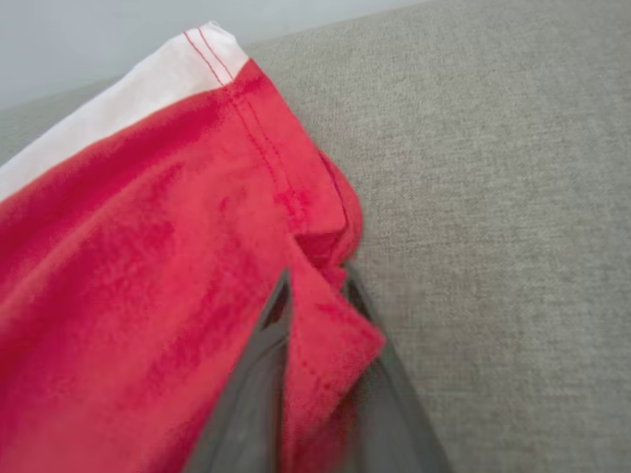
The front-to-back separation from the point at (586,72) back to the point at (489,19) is 2.8 cm.
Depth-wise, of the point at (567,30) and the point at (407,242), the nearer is the point at (407,242).
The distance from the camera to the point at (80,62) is 40.7 cm.
